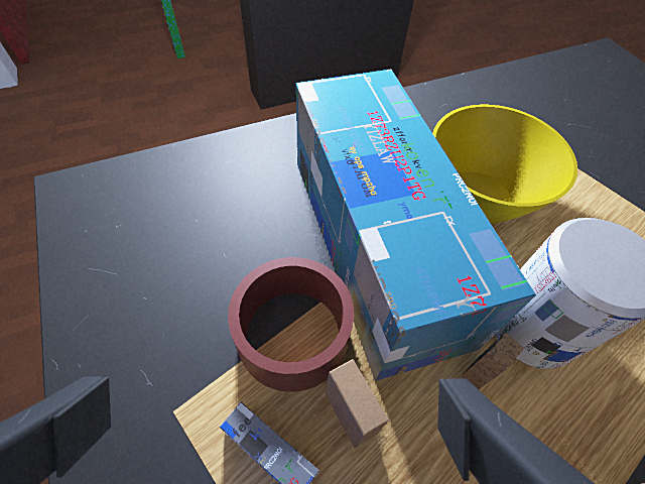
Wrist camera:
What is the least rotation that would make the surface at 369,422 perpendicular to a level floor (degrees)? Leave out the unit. 89
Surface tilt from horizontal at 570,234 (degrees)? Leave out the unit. 0
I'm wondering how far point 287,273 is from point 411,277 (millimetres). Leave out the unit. 112
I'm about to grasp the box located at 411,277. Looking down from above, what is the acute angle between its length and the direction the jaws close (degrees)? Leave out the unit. 73
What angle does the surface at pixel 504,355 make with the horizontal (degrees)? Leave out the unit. 0
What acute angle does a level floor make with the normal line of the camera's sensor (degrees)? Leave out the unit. 56
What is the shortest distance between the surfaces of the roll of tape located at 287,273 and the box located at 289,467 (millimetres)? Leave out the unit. 21
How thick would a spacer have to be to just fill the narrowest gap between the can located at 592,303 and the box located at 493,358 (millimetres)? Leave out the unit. 21
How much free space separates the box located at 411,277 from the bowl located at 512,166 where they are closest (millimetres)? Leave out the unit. 14
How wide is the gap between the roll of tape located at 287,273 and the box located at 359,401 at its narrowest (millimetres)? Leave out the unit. 8
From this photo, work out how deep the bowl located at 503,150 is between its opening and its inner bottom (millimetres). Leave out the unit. 63
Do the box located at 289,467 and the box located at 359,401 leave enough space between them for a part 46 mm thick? No.
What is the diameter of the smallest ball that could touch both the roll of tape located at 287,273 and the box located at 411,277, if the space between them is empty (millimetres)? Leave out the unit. 6
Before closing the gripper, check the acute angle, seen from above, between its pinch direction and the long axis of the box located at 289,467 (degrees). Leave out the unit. 37
